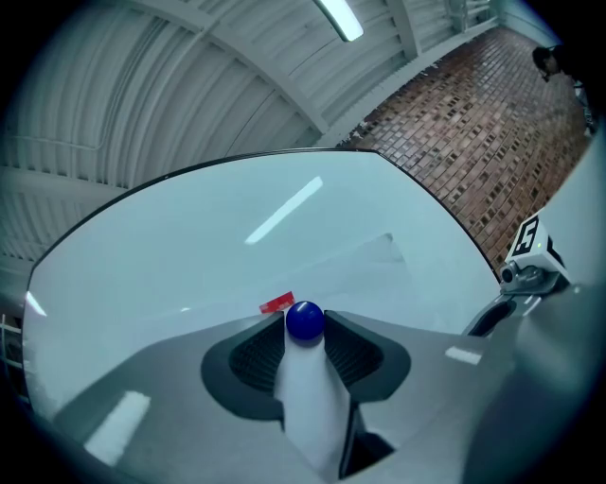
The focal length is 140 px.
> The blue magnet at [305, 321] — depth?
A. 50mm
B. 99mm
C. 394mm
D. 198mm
B
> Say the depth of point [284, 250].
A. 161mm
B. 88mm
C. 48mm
A
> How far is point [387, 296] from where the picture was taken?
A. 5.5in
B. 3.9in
A
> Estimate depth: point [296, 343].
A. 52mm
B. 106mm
B
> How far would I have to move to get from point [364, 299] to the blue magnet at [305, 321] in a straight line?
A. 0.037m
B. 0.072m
B
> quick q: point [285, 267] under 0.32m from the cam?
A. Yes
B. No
A
